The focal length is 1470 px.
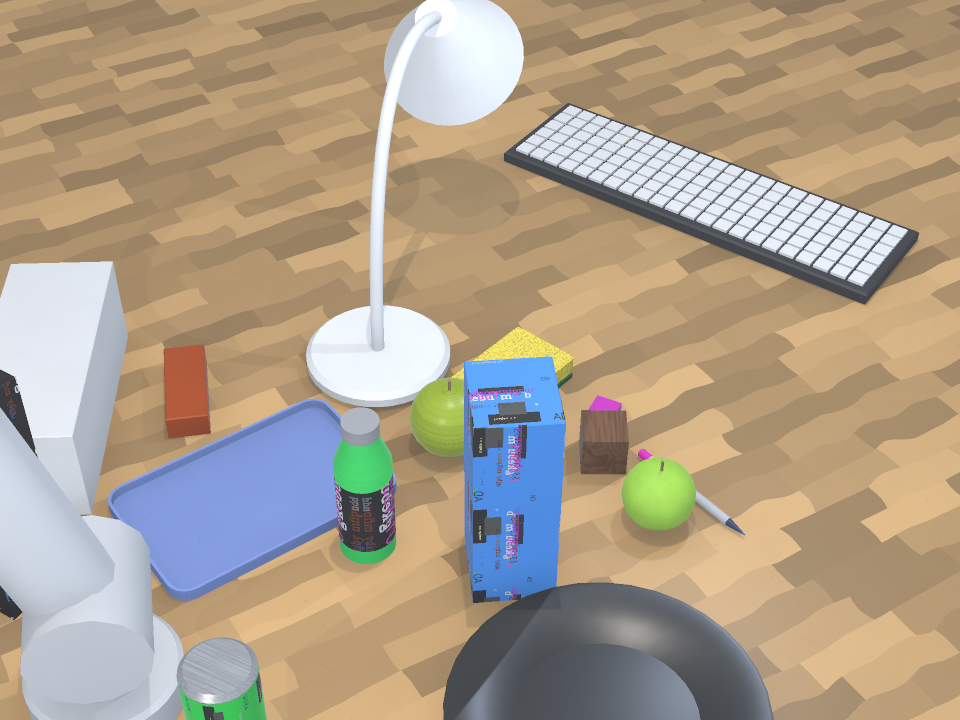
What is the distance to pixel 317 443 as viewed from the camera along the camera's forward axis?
4.272ft

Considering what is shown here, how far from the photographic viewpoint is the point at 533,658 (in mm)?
1124

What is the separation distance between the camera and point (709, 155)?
1629mm

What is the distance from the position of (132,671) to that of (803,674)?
498mm

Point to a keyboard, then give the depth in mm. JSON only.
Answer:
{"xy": [716, 201], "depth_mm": 1558}

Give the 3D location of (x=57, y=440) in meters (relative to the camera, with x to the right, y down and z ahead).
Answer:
(-0.339, 0.065, 1.182)

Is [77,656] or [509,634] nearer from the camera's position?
[77,656]

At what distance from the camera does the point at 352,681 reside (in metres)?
1.11

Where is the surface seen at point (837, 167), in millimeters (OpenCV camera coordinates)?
(398, -214, 1638)

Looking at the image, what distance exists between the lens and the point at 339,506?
1171 mm

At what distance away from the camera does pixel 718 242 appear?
1.52 metres

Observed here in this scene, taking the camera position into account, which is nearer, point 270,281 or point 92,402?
point 92,402

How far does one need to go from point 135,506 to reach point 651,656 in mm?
451

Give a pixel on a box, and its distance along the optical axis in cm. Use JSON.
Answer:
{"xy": [65, 364], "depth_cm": 124.4}

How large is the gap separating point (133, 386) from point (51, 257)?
8.99 inches

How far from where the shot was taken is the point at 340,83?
176.7cm

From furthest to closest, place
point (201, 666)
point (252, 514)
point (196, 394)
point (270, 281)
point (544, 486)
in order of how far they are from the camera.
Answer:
point (270, 281), point (196, 394), point (252, 514), point (544, 486), point (201, 666)

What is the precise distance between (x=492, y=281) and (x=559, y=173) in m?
0.19

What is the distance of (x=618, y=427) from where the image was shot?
1.27m
